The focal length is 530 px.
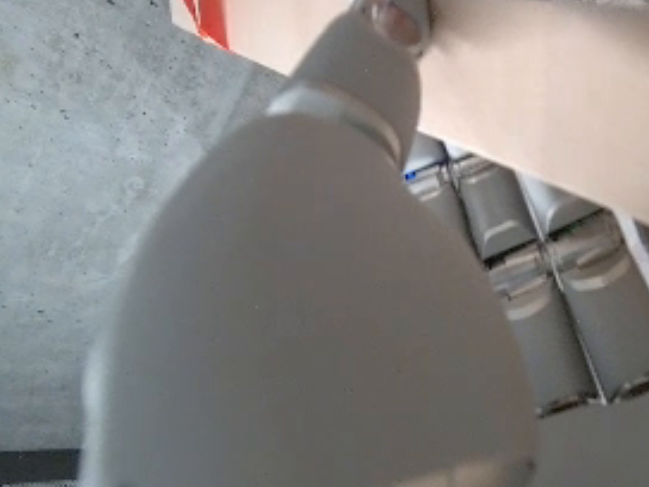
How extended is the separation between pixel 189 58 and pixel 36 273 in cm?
47.9

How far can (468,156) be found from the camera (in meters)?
0.125

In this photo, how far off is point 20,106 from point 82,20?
6.36 inches

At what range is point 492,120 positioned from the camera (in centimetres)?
10.7

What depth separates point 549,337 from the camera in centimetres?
9.7

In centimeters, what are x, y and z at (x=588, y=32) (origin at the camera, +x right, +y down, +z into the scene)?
(4.4, -3.3, 8.3)

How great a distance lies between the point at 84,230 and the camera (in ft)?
3.715

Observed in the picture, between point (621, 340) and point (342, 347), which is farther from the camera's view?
point (621, 340)

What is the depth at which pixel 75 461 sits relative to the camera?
143.4cm

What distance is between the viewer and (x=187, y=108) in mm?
1053

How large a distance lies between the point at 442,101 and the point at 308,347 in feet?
0.282

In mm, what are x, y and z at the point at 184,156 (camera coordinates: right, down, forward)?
(-243, -145, 1105)

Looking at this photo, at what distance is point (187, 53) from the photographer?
1000 mm

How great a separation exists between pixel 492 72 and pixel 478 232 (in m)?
0.032

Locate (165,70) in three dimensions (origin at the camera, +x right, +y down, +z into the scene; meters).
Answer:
(-0.248, -0.262, 1.006)

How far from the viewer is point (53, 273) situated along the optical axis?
116.6 cm

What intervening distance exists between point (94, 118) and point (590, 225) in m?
1.024

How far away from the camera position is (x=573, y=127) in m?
0.089
